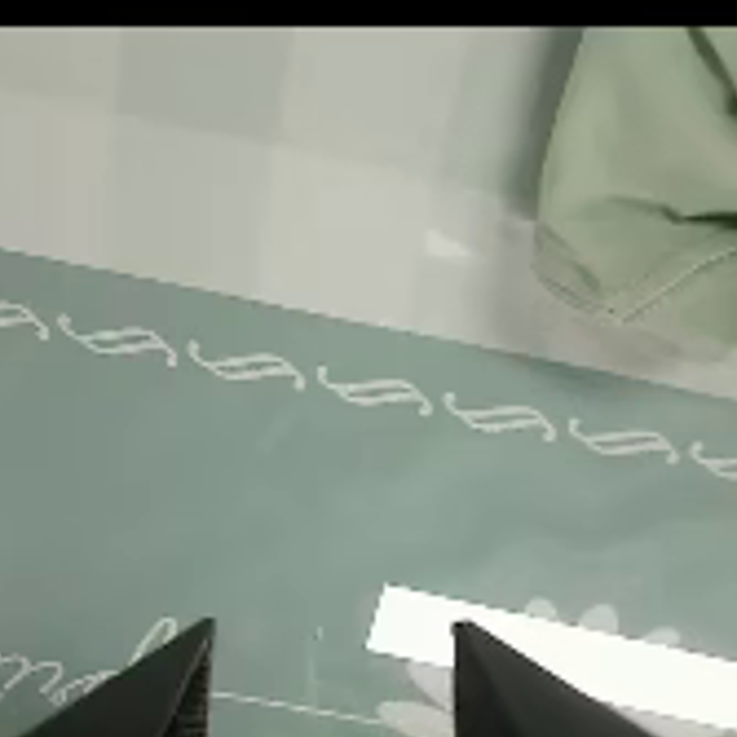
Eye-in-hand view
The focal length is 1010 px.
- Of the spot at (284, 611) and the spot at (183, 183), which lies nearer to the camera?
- The spot at (183, 183), I think.
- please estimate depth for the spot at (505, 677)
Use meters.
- Approximately 0.163 m.
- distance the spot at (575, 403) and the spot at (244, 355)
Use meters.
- About 0.093 m.
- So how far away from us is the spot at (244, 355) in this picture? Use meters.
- The depth is 0.279 m.
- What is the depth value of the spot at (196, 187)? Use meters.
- Close to 0.260 m.
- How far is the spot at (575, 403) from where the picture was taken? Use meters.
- Around 0.283 m.
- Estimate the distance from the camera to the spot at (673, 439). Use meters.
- The spot at (673, 439) sits about 0.288 m away.
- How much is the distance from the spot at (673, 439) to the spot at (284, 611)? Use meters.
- Looks like 0.128 m.
